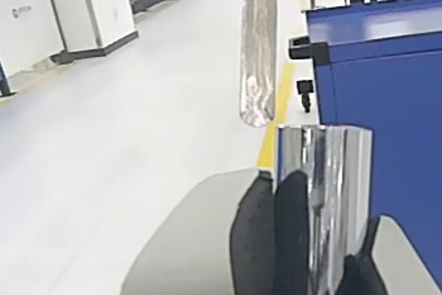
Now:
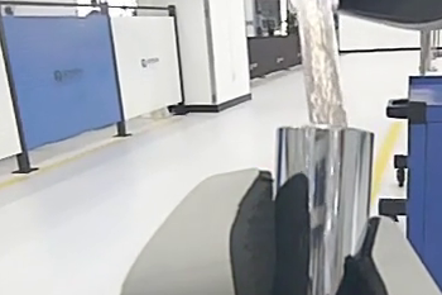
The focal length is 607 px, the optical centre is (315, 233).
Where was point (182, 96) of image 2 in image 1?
[63, 44]
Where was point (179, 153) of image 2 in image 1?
[73, 106]
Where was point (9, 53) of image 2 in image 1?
out of view
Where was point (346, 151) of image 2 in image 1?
moved
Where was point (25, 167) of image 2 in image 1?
out of view
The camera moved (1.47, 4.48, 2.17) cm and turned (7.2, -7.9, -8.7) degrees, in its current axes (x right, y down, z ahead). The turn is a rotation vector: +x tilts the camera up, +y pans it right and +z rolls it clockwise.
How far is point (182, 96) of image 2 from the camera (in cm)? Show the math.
Same point in image 1: (63, 44)
Lens distortion: small
Corrected for the turn = (63, 44) rotated by (-7.2, 7.9, 8.7) degrees = (186, 104)
Shift in y = 104 - 96 = 8 px, too small to triangulate
Depth by eye: about 631.2 cm
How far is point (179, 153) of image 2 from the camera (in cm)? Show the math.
Same point in image 1: (73, 106)
Lens distortion: small
Corrected for the turn = (73, 106) rotated by (-7.2, 7.9, 8.7) degrees = (184, 161)
Shift in y = 161 - 153 = 8 px, too small to triangulate
Depth by eye: about 454.4 cm
